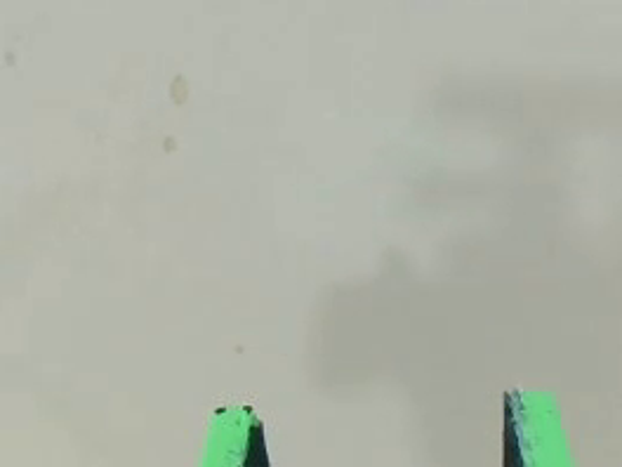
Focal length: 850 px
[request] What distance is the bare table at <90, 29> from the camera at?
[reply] 34.6 centimetres or so.
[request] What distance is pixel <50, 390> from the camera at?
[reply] 36.6 centimetres or so.
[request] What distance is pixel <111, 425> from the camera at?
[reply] 36.5 centimetres or so.
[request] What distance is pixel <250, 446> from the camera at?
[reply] 13.7 centimetres or so.
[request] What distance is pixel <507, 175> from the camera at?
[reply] 33.6 centimetres or so.
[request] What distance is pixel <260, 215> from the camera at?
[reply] 34.8 centimetres or so.
